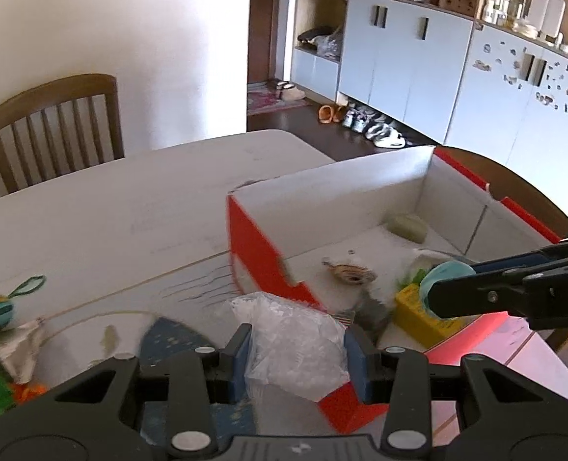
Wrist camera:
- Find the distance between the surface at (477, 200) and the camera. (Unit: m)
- 0.393 m
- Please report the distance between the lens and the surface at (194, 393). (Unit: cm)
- 7.8 cm
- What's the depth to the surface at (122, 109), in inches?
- 45.2 in
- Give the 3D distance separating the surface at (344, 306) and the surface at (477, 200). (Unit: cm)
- 20.4 cm
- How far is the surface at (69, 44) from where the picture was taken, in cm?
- 90.6 cm
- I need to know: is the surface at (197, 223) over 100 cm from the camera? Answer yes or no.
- no
